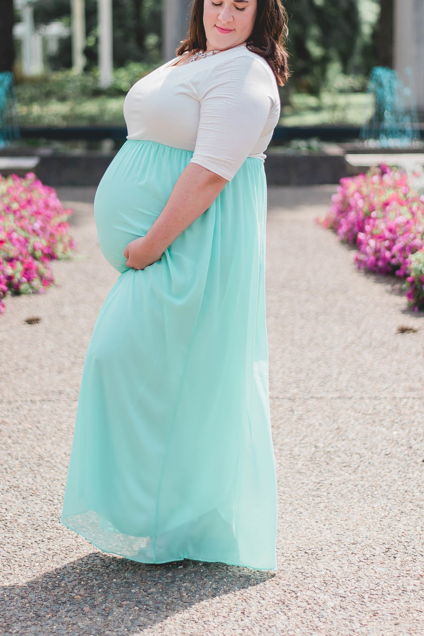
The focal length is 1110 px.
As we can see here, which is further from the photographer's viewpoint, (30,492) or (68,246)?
(68,246)

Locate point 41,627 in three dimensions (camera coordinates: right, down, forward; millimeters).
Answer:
(-427, 770, 2818)

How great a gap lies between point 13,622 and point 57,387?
7.26ft

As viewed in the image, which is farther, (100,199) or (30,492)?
(30,492)

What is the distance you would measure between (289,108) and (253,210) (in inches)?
751

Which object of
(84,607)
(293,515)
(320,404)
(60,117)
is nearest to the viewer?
(84,607)

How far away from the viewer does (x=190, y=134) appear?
111 inches

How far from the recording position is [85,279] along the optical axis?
7.39 m

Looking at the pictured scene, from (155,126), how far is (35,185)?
640 centimetres

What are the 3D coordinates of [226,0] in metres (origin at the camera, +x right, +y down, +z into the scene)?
(0.04, -0.81, 2.78)

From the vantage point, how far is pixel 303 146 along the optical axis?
13288 mm

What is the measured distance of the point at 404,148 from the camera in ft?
41.2

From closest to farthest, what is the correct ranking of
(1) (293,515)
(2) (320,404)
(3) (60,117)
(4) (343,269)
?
(1) (293,515) < (2) (320,404) < (4) (343,269) < (3) (60,117)

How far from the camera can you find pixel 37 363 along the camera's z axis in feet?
17.7

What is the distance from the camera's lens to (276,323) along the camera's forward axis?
623 cm

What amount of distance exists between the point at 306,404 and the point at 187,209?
2.12 meters

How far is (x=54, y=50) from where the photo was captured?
120 ft

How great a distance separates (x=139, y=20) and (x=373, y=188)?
84.5 ft

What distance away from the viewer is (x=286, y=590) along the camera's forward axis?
3040 mm

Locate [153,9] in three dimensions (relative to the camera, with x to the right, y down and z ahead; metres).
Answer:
(-1.89, -10.01, 35.37)

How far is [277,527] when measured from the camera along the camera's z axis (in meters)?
3.45

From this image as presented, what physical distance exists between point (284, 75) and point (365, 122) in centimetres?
1207

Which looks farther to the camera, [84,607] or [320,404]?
[320,404]
